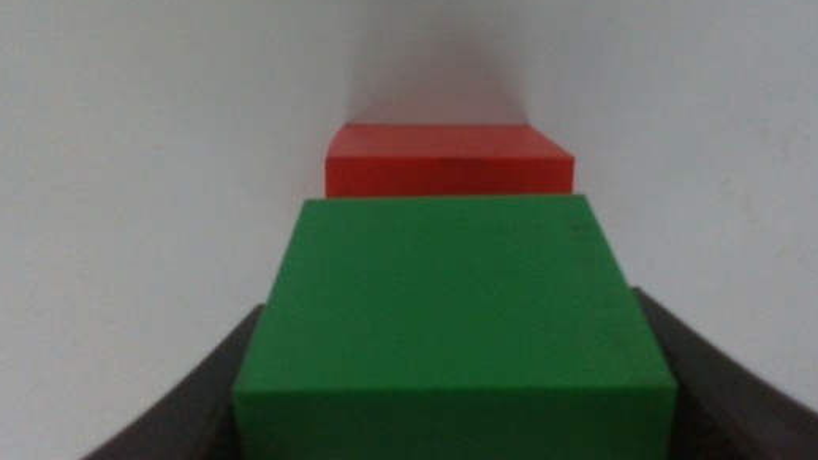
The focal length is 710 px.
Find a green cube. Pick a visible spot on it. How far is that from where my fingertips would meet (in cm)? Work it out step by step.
Where the fingertips would meet: at (448, 351), depth ~ 11.9 cm
Green cube: at (454, 343), depth ~ 9.4 cm
Ahead = object depth - fingertip depth = 9.4 - 11.9 = -2.5 cm
Right of the fingertips ~ 0.0 cm
Down from the fingertips ~ -0.7 cm
Straight-line distance = sqrt(ahead**2 + right**2 + down**2) = sqrt((-2.5)**2 + 0.0**2 + (-0.7)**2) = 2.6 cm
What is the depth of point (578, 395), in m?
0.087
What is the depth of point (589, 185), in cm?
18.8
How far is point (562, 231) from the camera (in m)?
0.119
